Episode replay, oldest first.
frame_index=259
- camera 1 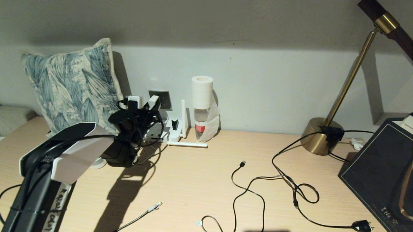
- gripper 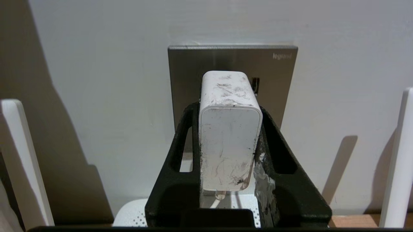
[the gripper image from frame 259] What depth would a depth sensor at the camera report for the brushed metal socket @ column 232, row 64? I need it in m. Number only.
0.141
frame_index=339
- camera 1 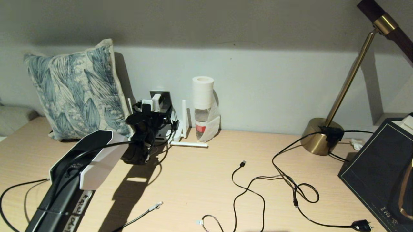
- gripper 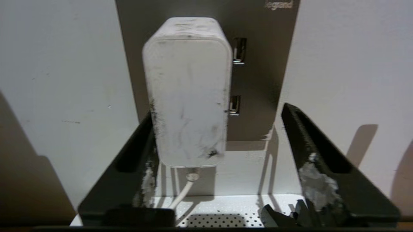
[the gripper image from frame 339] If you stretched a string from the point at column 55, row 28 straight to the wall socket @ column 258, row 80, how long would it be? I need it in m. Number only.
0.113
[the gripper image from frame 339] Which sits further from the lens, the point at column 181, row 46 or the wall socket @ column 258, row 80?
wall socket @ column 258, row 80
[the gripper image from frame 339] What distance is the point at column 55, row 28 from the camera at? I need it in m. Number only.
0.111
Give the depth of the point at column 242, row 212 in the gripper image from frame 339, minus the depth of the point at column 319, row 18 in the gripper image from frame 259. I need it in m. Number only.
0.048
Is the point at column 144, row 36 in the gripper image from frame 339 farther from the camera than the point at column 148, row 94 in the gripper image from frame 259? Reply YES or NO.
NO
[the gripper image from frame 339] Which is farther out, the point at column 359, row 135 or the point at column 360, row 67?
point at column 359, row 135
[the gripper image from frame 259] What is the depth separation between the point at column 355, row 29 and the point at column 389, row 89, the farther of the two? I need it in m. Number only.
0.022
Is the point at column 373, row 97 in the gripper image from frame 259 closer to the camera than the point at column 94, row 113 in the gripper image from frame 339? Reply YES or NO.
NO
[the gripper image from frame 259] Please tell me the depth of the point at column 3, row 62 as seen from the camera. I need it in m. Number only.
0.146
